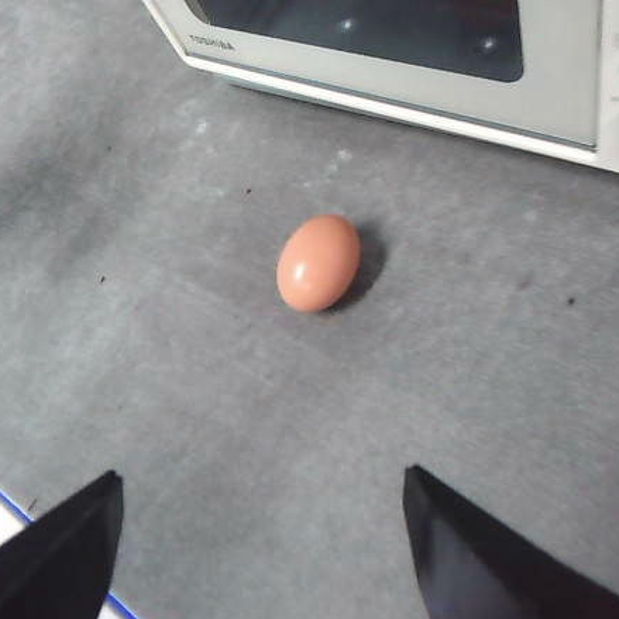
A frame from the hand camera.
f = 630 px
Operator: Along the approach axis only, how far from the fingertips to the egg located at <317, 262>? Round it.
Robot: ~23 cm.
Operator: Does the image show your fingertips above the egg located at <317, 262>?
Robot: No.
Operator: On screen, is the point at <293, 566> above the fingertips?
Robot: No.
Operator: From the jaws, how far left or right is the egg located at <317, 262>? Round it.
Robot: Right by 3 cm.
